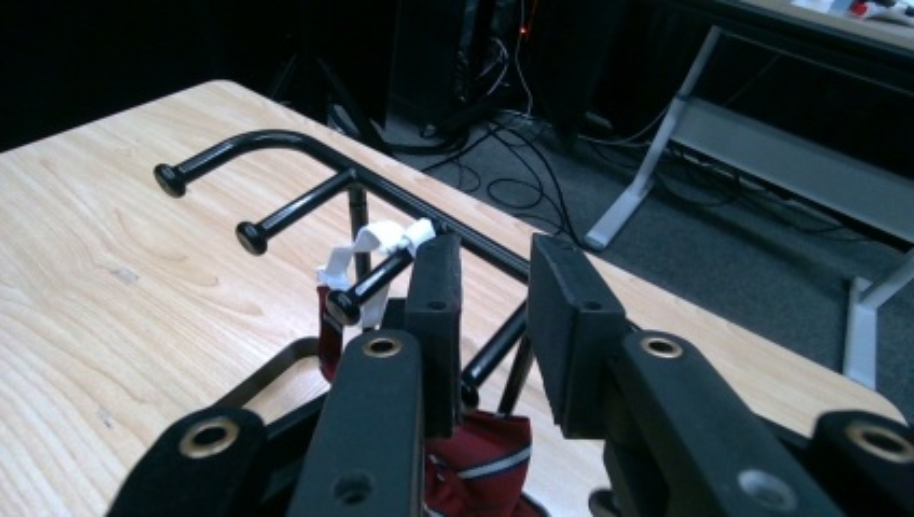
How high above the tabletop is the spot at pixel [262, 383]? Around 0.7 in.
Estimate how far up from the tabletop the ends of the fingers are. Around 8.5 in.
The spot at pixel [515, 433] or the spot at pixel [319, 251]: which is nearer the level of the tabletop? The spot at pixel [319, 251].
